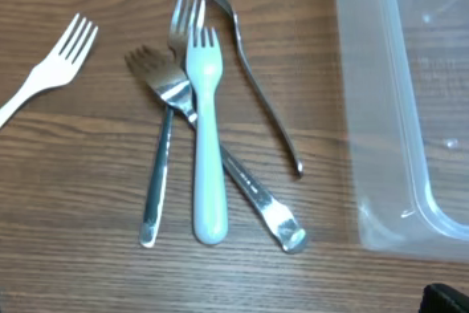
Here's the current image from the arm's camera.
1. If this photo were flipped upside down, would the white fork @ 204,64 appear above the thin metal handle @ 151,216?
No
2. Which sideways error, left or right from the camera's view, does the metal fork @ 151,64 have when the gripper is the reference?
Left
